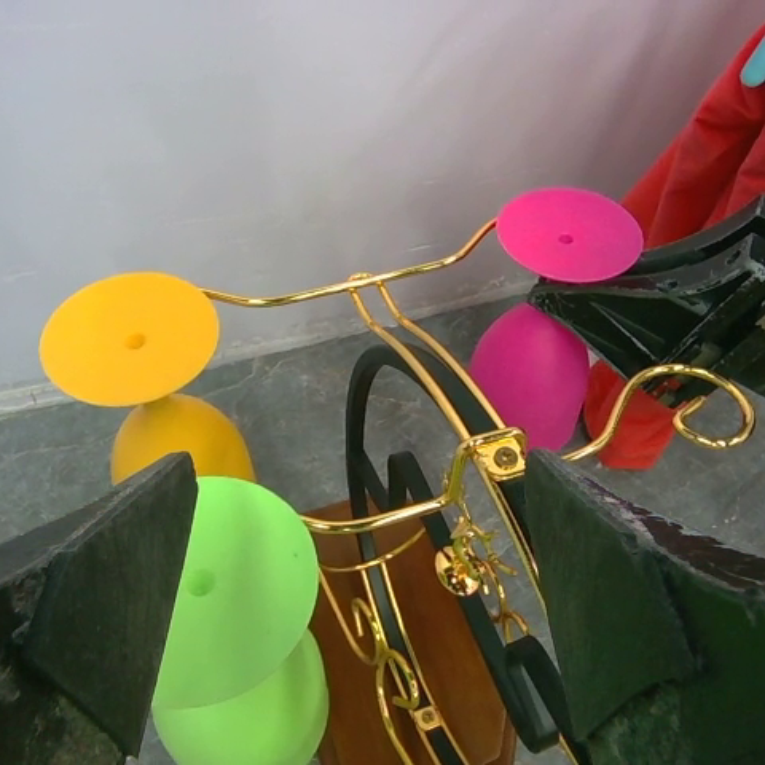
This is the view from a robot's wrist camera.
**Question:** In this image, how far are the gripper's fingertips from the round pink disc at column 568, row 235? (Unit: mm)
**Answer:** approx. 228 mm

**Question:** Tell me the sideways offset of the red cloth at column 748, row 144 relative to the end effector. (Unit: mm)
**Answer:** right: 201 mm

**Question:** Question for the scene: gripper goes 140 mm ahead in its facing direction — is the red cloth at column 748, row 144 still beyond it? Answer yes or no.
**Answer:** yes

